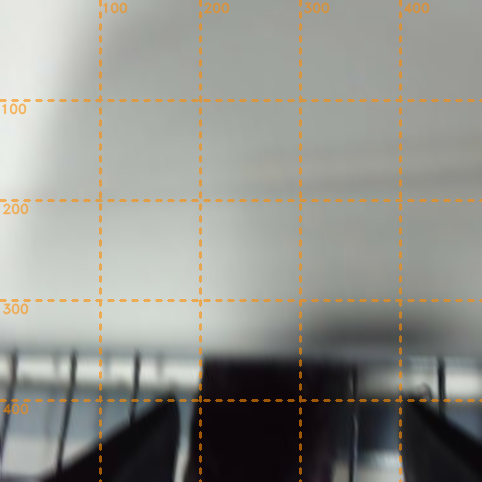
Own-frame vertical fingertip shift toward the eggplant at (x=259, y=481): down
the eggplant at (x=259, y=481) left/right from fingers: left 0.008 meters
